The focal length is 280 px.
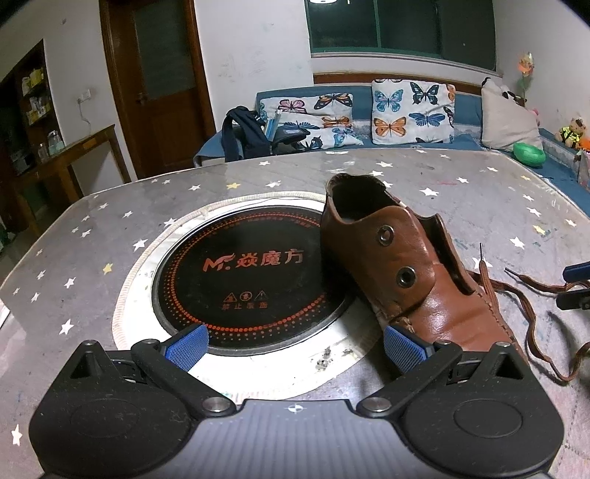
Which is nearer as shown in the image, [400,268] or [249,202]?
[400,268]

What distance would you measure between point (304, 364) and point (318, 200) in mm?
251

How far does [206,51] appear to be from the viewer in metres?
1.463

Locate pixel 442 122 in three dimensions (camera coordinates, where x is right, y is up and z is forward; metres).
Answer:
(0.963, 0.904, 1.456)

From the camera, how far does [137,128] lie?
1.884 metres

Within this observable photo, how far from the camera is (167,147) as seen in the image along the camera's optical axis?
212.6cm

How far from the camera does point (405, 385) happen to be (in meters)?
0.064

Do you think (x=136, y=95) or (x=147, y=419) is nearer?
(x=147, y=419)

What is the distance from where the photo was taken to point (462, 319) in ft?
0.467

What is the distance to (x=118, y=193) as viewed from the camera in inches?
21.17

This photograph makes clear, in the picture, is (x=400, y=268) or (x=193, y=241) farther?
(x=193, y=241)

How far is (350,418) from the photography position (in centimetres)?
5.3

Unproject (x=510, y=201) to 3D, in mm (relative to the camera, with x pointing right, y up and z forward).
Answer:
(350, 95, 342)

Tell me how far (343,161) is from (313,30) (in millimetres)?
2290

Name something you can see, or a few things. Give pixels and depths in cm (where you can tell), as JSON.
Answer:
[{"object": "blue sofa", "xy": [468, 107], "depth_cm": 148.8}, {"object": "brown wooden door", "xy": [162, 85], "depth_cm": 178.7}, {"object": "dark backpack", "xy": [243, 135], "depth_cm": 117.4}, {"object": "grey star-patterned table", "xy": [111, 236], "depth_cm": 37.8}, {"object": "wooden side table", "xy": [70, 155]}, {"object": "green bowl", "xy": [529, 154]}]

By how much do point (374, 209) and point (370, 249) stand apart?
96 millimetres

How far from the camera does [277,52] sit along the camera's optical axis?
150.7 cm

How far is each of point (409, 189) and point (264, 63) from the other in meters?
1.773
